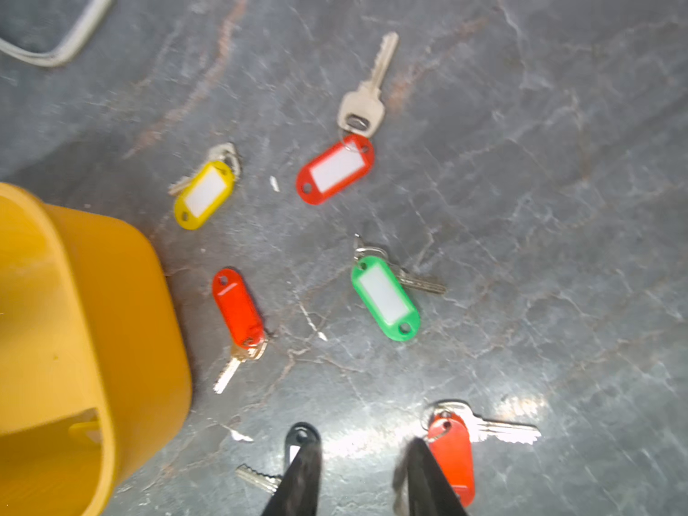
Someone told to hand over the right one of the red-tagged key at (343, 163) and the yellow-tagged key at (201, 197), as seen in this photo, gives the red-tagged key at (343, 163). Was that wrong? No
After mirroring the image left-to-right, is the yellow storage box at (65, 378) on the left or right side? Right
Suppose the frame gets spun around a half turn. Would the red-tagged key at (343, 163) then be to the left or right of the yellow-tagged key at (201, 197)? Left
